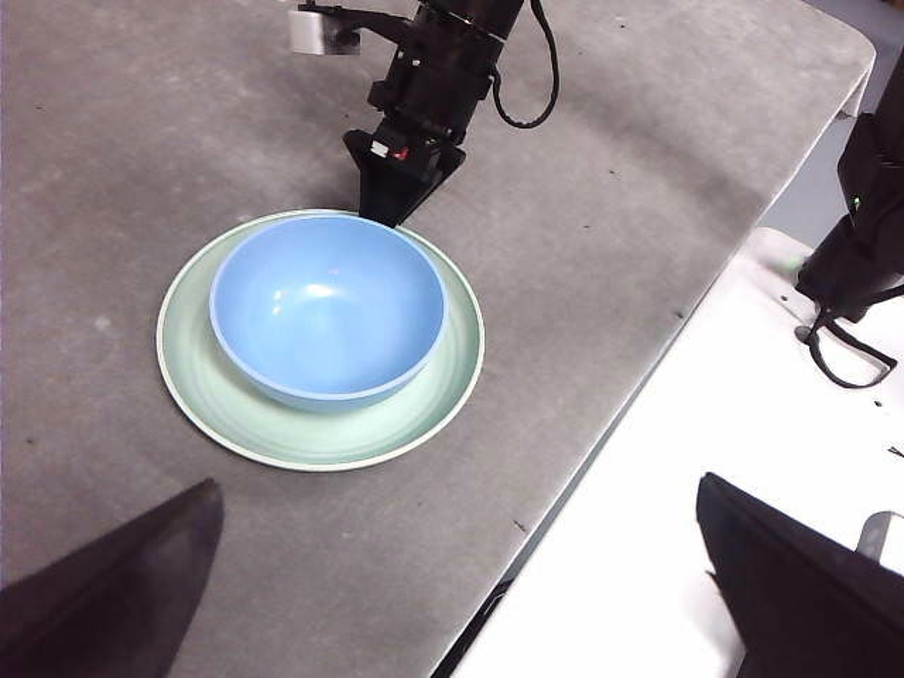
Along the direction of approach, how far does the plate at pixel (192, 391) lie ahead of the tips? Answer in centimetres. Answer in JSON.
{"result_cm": 24.4}
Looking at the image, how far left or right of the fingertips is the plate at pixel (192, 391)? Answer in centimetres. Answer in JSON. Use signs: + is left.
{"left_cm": 16.2}
